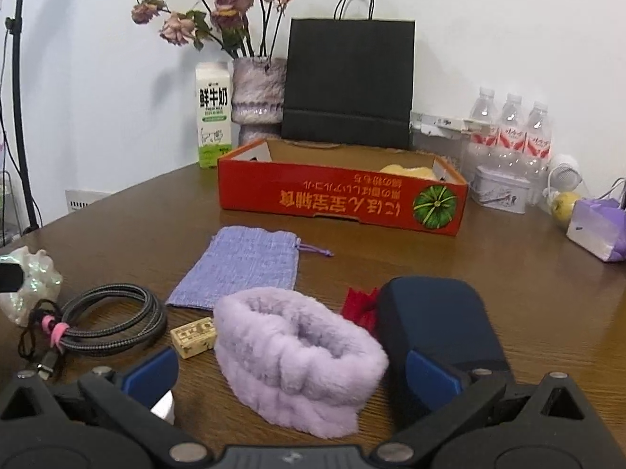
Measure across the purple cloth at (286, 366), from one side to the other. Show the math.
True size: about 6.8 cm
Edge pixels: (263, 417), (317, 301)
Apparent size = sqrt((317 - 263)^2 + (417 - 301)^2) = 128 px
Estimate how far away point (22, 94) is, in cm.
107.1
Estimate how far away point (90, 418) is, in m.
0.074
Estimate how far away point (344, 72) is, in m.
0.587
